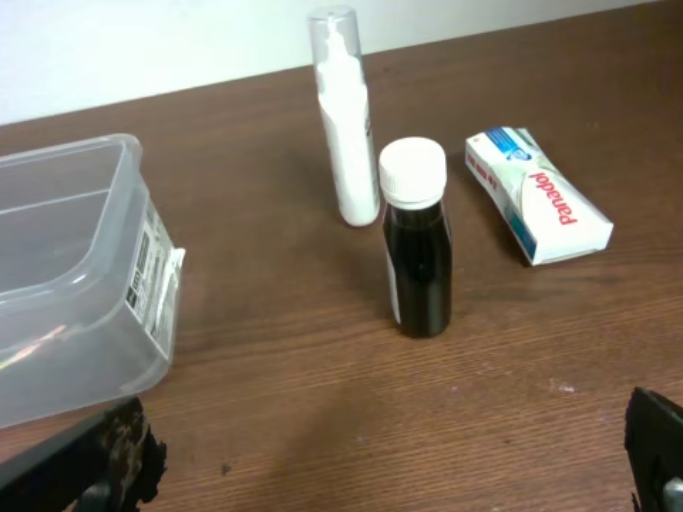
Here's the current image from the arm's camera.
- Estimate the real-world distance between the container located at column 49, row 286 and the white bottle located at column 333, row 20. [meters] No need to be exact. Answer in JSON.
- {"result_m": 0.20}
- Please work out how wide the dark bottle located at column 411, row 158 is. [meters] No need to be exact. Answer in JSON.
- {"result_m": 0.03}
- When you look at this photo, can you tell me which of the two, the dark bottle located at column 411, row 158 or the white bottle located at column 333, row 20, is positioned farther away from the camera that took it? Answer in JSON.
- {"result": "white bottle"}
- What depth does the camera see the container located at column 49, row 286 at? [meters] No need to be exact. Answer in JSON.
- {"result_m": 0.19}
